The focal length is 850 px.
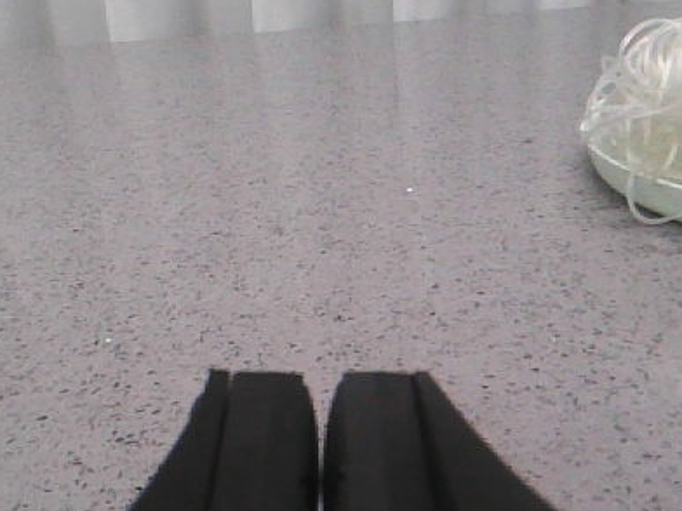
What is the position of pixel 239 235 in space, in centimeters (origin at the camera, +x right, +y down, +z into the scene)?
(-4.5, -0.9, 37.3)

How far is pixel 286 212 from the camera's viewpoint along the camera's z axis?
39.0 cm

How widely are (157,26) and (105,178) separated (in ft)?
1.195

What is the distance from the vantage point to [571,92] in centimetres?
52.7

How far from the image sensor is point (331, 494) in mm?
94

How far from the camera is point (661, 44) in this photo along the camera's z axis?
34.2 cm

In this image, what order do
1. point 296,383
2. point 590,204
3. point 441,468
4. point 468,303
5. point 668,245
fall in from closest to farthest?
point 441,468 → point 296,383 → point 468,303 → point 668,245 → point 590,204

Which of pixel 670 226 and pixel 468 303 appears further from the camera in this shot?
pixel 670 226

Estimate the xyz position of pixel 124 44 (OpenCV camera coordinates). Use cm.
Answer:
(-19.5, -19.0, 76.2)

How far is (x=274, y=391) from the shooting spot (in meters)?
0.110

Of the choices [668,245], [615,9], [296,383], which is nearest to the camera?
[296,383]

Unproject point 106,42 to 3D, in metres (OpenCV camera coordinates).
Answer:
(-0.215, -0.196, 0.777)

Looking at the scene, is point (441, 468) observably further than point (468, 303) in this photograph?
No

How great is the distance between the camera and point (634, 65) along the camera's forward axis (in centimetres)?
35.1

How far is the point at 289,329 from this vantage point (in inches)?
11.76

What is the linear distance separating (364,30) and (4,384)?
1.749 feet

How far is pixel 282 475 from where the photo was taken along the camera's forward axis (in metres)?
0.092

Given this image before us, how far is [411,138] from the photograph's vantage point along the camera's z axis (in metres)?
0.472

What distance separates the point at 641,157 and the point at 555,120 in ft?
0.452

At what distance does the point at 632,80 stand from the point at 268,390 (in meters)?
0.286

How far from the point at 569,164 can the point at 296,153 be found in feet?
0.472

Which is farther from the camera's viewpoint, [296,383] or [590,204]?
[590,204]

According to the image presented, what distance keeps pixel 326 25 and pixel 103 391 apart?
56.5 centimetres
